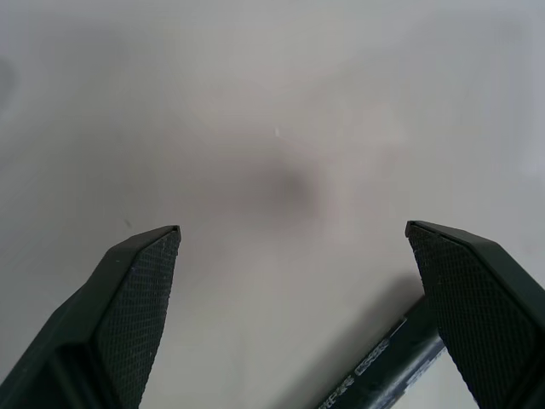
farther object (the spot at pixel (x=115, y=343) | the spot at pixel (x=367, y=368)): spot at pixel (x=367, y=368)
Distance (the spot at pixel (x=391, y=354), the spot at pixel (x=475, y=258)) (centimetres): 7.7
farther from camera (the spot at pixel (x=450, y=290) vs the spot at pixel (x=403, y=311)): spot at pixel (x=403, y=311)
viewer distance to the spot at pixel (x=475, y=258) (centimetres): 6.9
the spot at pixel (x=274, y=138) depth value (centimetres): 13.6
